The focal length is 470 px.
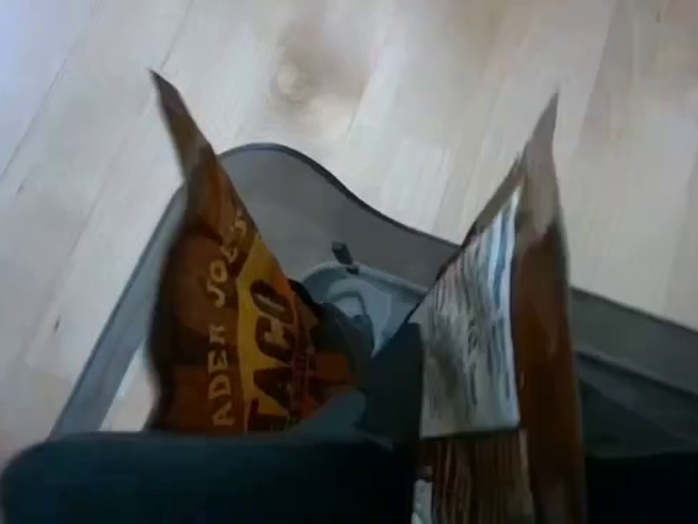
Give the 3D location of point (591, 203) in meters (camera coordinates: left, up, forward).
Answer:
(-0.099, 0.024, 0.183)

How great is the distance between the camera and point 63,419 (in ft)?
0.645

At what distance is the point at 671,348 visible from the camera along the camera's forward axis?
0.546 ft

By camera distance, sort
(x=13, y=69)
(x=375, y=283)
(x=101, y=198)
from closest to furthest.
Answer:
(x=375, y=283), (x=101, y=198), (x=13, y=69)

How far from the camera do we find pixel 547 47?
200 millimetres

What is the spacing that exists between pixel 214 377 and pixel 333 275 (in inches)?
4.17

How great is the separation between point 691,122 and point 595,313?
93 millimetres

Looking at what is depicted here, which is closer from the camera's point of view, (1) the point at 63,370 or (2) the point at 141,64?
(1) the point at 63,370

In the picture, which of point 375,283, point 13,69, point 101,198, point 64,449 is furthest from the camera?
point 13,69

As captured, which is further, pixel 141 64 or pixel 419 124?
pixel 141 64

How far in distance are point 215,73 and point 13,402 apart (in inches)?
6.35

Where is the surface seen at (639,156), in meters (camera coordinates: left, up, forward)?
(-0.121, 0.044, 0.184)

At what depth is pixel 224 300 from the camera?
0.094 meters

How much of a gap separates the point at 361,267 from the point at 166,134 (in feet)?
0.349

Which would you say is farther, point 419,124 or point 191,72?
point 191,72

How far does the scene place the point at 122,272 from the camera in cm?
20.6

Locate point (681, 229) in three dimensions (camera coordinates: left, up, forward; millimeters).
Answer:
(-134, 13, 176)

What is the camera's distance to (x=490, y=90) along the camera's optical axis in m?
0.199

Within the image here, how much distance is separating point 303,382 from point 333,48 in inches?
6.12

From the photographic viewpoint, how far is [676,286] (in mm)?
171

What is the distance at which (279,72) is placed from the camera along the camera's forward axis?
21.6 centimetres

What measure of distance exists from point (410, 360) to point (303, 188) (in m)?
0.133

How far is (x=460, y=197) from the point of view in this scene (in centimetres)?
19.2
